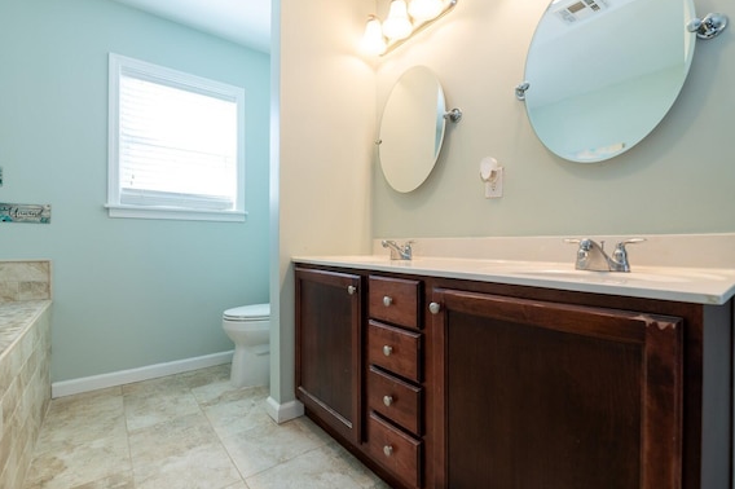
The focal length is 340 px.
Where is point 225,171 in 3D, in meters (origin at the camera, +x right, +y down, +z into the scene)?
(-1.06, -0.55, 2.56)

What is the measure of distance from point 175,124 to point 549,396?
264 centimetres

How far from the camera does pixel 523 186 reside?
1.33 meters

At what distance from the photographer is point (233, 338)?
2103mm

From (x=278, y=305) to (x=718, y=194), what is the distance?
1675 millimetres

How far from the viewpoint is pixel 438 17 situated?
167 centimetres

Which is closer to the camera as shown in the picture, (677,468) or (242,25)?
(677,468)

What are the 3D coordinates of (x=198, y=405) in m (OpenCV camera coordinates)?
(-0.93, 0.89, 1.87)

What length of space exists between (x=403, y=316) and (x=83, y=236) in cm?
208

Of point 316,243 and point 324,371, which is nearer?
point 324,371

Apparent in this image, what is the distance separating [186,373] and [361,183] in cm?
177

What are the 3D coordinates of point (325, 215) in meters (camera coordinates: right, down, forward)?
(-0.23, -0.16, 1.86)

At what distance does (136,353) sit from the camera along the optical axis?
2207 millimetres

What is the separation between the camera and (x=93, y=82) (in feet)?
6.80

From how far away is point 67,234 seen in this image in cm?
201

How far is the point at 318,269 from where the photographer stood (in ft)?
5.04

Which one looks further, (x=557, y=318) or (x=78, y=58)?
(x=78, y=58)

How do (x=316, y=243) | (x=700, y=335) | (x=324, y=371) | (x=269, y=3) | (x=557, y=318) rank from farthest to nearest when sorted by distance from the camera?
(x=269, y=3) → (x=316, y=243) → (x=324, y=371) → (x=557, y=318) → (x=700, y=335)

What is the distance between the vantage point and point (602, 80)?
1.12 meters

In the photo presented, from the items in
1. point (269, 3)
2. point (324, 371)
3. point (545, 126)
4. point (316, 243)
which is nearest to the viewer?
point (545, 126)

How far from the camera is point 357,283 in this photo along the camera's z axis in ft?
4.18

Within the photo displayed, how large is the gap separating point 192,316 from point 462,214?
1987 mm

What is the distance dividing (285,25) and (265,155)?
1129 mm
